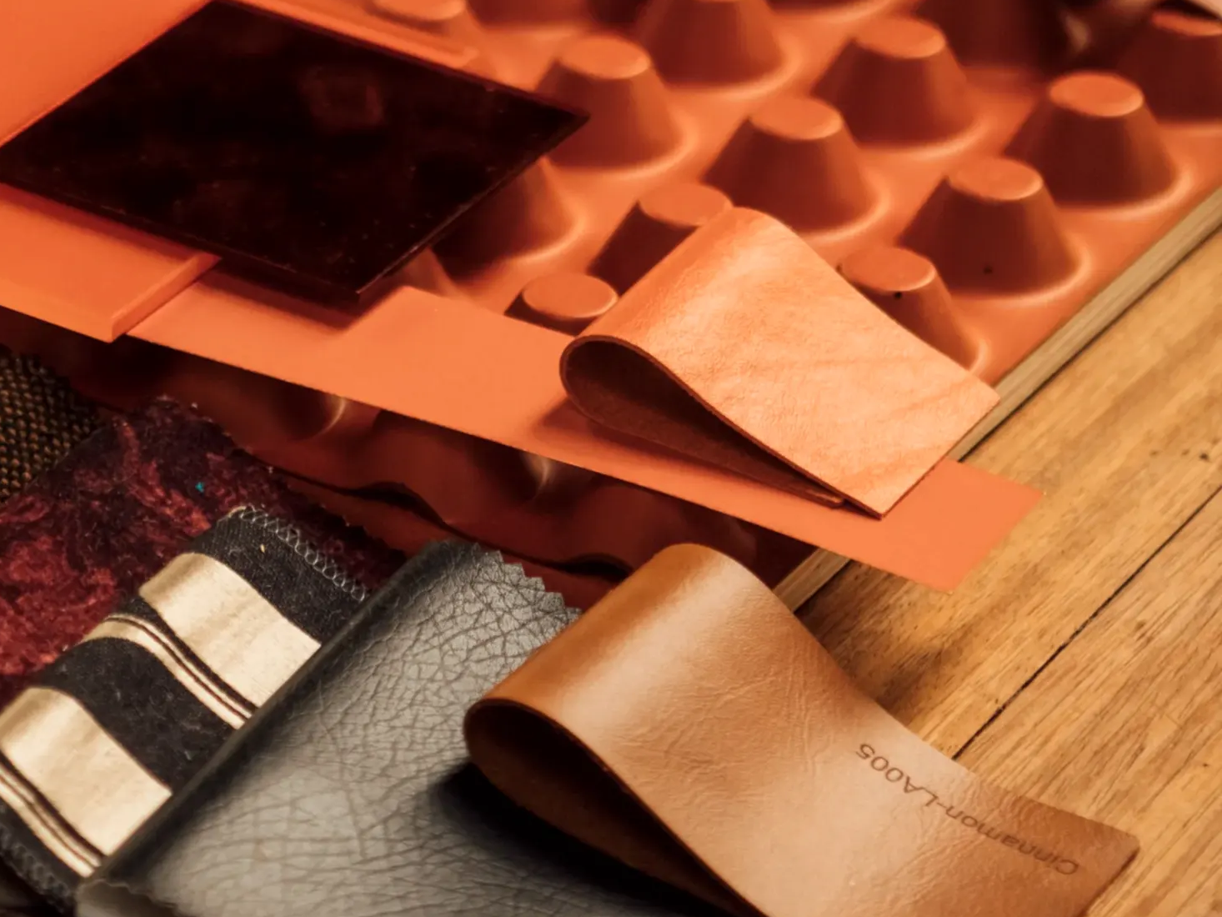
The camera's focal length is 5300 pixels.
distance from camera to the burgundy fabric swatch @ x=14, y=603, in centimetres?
Approx. 79.1 centimetres.
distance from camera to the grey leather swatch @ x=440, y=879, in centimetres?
Approx. 75.7 centimetres.
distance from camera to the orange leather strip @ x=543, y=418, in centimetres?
Approx. 81.4 centimetres.
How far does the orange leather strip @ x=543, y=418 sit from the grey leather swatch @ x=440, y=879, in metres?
Approx. 0.089 metres.
